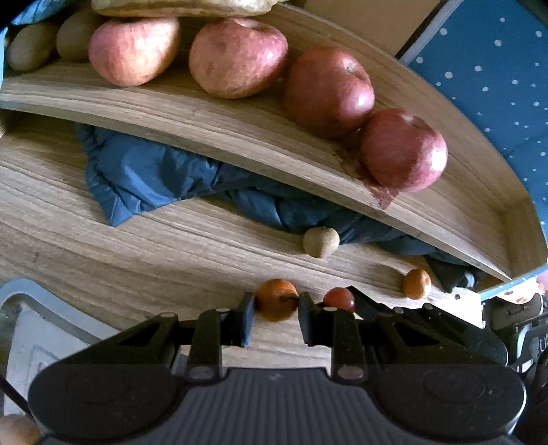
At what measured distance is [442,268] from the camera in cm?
26.0

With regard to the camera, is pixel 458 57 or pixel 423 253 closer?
pixel 458 57

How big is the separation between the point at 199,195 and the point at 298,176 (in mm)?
79

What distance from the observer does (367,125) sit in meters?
0.160

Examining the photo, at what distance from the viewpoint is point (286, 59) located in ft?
0.471

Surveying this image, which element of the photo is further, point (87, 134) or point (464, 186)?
point (464, 186)

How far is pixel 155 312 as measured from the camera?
15.6cm

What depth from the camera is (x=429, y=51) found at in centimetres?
14.6

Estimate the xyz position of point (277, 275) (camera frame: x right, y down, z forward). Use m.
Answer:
(0.001, 0.030, 0.199)

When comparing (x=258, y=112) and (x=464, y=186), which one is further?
(x=464, y=186)

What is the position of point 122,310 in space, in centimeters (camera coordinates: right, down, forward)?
(-10.7, 5.1, 14.7)

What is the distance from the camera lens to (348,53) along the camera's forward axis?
143 mm

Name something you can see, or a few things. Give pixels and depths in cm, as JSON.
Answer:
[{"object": "tan round fruit", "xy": [320, 241], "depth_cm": 20.1}, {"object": "small orange", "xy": [277, 299], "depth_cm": 15.0}]

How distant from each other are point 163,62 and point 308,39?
0.111 meters

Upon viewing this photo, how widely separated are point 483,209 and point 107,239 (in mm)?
412

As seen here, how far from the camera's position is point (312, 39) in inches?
6.04

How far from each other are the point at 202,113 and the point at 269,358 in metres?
0.178

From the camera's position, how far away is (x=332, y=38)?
5.99 inches
